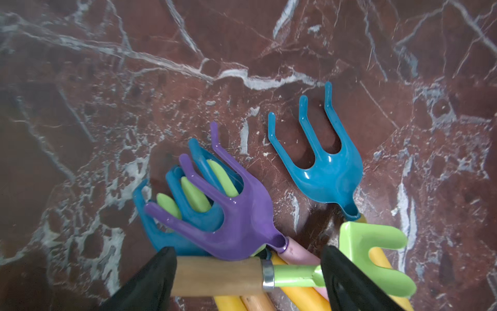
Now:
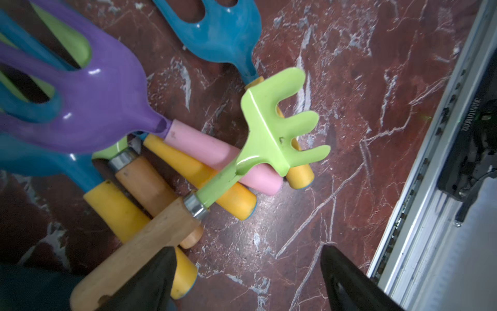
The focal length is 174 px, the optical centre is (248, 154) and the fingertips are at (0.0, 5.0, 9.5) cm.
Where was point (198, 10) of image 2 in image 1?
[306, 152]
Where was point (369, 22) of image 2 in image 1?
[481, 146]
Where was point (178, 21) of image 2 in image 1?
[293, 166]
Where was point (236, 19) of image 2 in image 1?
[339, 164]
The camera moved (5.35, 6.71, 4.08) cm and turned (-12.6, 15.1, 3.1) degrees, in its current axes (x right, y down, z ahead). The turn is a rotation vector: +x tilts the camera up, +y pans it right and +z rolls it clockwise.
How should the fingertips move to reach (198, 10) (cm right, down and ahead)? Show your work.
Same point in image 1: (306, 152)
Lens distortion: small, but non-square pixels can throw off triangulation
Depth by eye: about 14.4 cm
Right of the camera: about -4.1 cm
Down from the camera: about -11.2 cm
From the fingertips = (right, down, depth) - fingertips = (-4.1, -11.2, 14.4) - (0.0, 5.0, 9.5) = (-4.1, -16.2, 4.9) cm
Between the fingers? no
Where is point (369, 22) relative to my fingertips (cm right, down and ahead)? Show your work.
Same point in image 1: (481, 146)
Lens distortion: small, but non-square pixels can throw off triangulation
Depth by eye: about 18.6 cm
Right of the camera: about 13.0 cm
Down from the camera: about -13.3 cm
From the fingertips = (right, down, depth) - fingertips = (13.0, -13.3, 18.6) - (0.0, 5.0, 9.5) = (13.0, -18.3, 9.1) cm
Between the fingers? no
